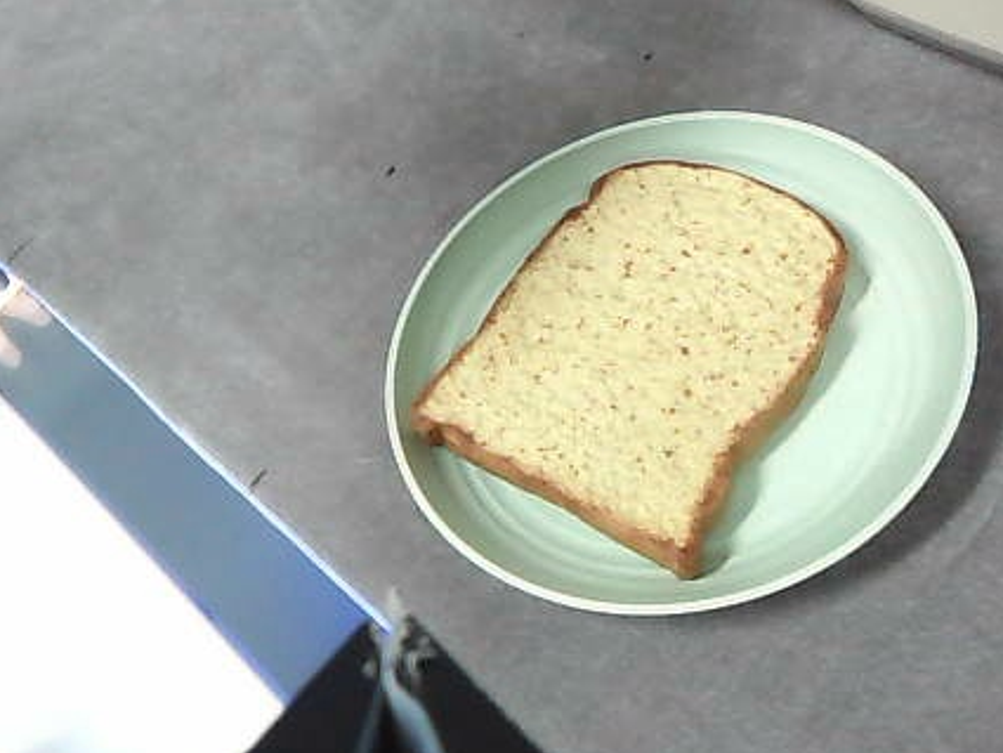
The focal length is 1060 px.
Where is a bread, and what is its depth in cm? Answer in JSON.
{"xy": [659, 329], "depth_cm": 37.3}
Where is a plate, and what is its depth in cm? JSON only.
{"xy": [836, 470], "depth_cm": 34.7}
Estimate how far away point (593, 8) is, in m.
0.485
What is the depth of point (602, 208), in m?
0.403
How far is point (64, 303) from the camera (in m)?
0.525
